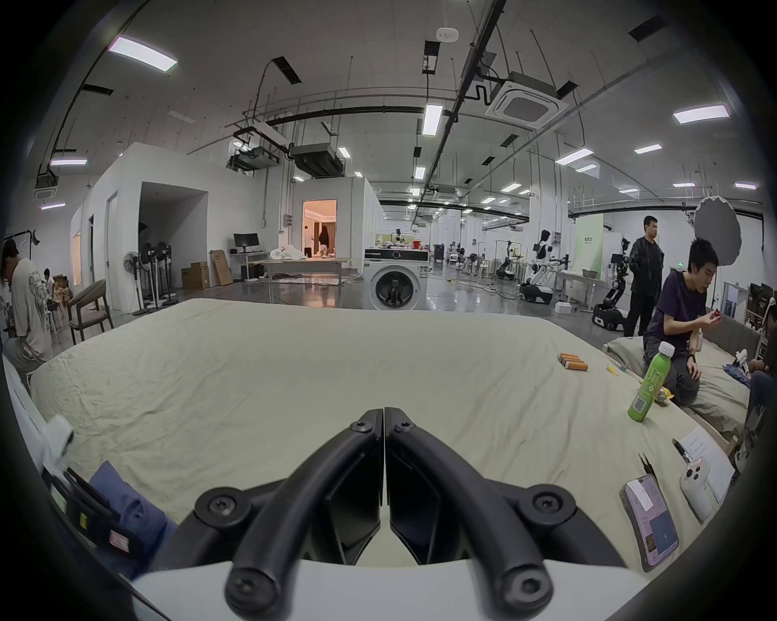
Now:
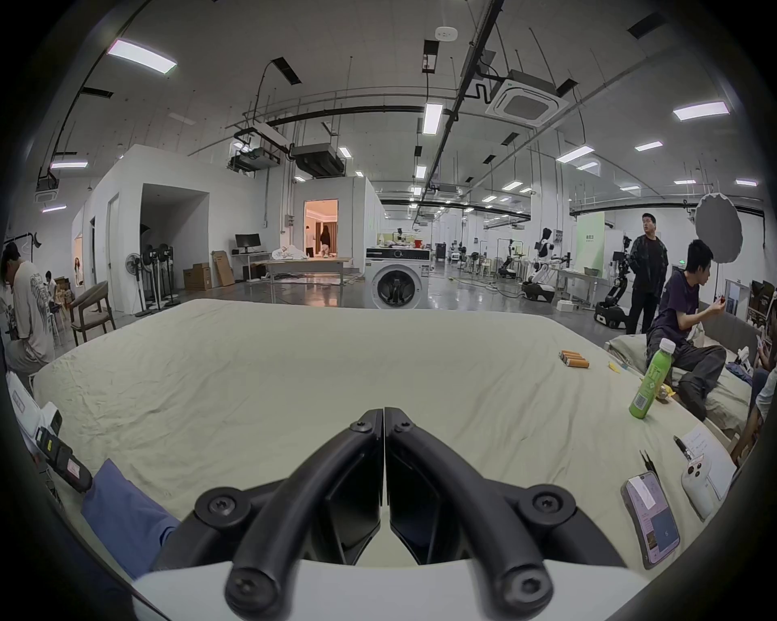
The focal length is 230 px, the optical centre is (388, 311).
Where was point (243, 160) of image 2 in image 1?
[242, 159]
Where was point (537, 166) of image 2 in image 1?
[536, 168]
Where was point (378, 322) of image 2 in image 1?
[376, 323]
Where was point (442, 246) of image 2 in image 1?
[440, 247]
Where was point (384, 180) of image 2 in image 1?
[383, 181]
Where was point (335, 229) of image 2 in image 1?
[334, 229]
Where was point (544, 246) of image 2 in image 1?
[543, 247]
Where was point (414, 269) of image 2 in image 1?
[413, 270]
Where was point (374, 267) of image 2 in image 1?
[372, 268]
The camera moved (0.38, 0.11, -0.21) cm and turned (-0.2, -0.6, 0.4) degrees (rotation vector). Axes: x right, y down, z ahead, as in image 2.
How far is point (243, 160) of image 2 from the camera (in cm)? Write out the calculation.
Match in image 1: (242, 159)
Lens distortion: too large to triangulate
Depth: about 443.0 cm
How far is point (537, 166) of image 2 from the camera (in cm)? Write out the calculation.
Match in image 1: (536, 168)
Lens distortion: too large to triangulate
Depth: about 513.0 cm
